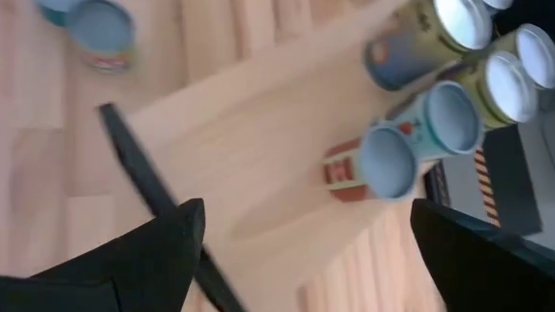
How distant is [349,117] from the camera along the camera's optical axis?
323 mm

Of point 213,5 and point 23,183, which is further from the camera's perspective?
point 213,5

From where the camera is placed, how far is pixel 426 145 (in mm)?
266

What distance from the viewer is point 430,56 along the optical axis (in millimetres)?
288

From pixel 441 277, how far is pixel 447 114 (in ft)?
0.710

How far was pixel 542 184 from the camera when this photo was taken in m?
2.048

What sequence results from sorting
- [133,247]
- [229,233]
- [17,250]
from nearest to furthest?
1. [133,247]
2. [229,233]
3. [17,250]

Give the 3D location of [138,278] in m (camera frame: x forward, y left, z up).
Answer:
(0.066, 0.029, -0.026)

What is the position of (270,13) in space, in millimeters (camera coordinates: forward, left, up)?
(489, 10, 223)

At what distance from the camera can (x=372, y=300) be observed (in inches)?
18.09

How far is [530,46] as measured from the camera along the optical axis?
30.3 centimetres

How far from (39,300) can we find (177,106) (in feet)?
0.753

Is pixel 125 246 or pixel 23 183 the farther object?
pixel 23 183

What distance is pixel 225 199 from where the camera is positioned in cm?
25.8

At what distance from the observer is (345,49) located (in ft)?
1.112

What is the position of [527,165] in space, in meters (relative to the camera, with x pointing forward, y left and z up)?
(2.026, -1.660, -0.061)

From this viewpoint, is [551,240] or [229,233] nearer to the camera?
[229,233]

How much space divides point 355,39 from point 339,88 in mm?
69

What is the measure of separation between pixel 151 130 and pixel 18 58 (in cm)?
23.2

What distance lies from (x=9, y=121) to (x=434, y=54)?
0.437 metres

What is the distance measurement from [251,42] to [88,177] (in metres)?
0.283

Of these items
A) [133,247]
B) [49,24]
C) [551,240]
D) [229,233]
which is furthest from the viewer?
[551,240]

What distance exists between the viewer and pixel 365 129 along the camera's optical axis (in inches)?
12.94
